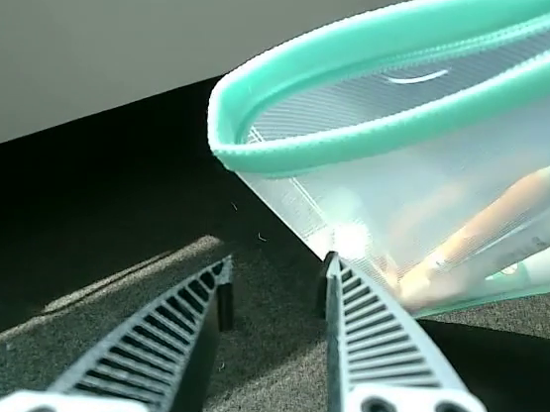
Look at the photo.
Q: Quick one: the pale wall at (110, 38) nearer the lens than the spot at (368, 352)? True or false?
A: false
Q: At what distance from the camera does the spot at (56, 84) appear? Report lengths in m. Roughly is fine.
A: Close to 0.37 m.
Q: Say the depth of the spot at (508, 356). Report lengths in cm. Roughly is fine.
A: 30 cm.
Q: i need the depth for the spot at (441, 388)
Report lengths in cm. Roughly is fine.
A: It's roughly 8 cm from the lens.
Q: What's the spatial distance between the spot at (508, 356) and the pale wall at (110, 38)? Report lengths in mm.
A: I get 382 mm.
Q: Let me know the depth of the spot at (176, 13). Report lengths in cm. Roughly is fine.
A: Looks like 39 cm.
